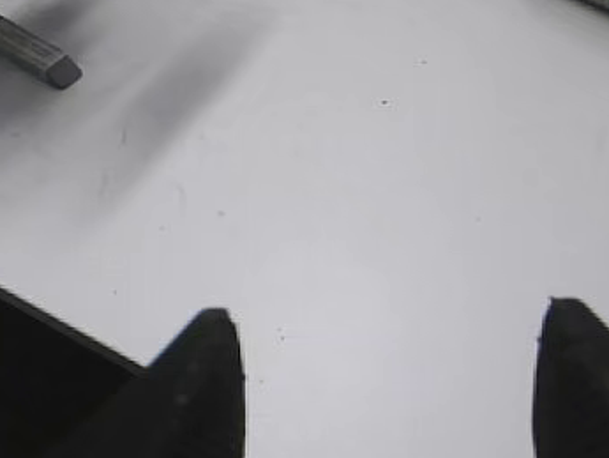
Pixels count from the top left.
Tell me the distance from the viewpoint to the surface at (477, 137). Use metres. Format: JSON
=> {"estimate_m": 0.419}
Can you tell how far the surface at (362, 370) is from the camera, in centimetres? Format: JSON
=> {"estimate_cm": 35.4}
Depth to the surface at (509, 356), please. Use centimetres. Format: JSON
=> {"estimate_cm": 35.3}
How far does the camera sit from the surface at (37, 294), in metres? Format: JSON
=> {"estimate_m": 0.386}
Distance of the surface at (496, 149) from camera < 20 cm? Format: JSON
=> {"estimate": false}
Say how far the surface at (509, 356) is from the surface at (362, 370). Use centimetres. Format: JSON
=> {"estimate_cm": 6.1}
